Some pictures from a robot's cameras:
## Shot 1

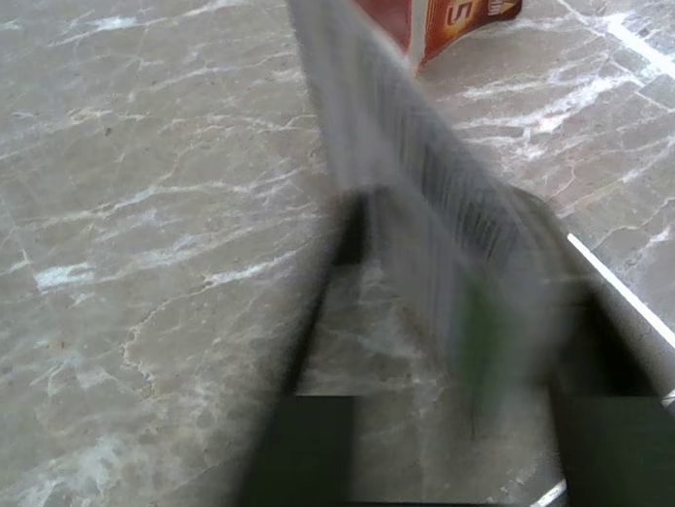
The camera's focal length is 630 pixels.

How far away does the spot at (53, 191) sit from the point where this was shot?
It's about 195 mm away.

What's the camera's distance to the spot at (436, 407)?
I'd say 145 mm.

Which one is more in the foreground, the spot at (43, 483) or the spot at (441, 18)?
The nearer one is the spot at (43, 483).

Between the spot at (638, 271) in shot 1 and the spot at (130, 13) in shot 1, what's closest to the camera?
Pretty sure it's the spot at (638, 271) in shot 1.

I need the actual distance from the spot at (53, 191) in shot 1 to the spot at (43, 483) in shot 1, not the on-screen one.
I'd say 85 mm.

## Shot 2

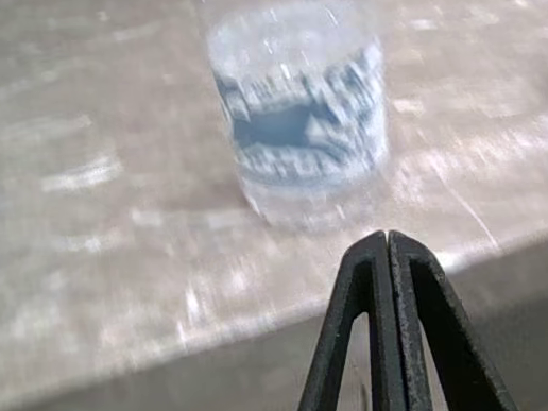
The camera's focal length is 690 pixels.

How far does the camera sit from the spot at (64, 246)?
Roughly 330 mm from the viewpoint.

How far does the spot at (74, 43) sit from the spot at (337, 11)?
Roughly 335 mm in a straight line.

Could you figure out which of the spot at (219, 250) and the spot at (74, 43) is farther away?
The spot at (74, 43) is further.

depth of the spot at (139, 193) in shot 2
357 mm or so.

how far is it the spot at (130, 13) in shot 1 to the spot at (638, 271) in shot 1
It's about 193 mm.

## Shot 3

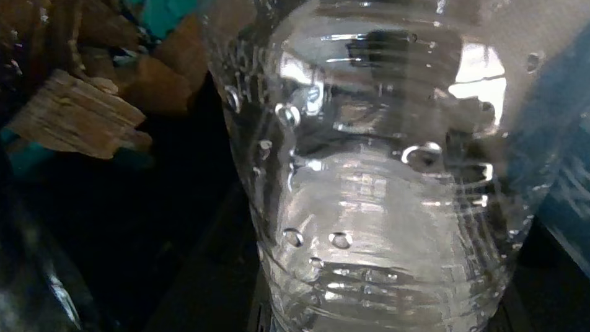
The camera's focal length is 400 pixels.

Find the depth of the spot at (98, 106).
Its depth is about 285 mm.

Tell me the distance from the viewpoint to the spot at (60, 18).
About 309 mm from the camera.

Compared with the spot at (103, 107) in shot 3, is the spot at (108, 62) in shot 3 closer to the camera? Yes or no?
no

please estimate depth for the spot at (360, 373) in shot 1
Roughly 152 mm.

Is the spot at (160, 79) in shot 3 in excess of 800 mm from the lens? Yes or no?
no

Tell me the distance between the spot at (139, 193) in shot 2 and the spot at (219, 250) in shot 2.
I'd say 70 mm.

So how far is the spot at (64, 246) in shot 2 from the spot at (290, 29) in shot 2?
Straight line: 151 mm.

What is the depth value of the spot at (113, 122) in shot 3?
289 mm.

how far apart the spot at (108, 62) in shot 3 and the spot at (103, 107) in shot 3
Around 120 mm, point to point.

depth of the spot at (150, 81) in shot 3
Looks like 398 mm.

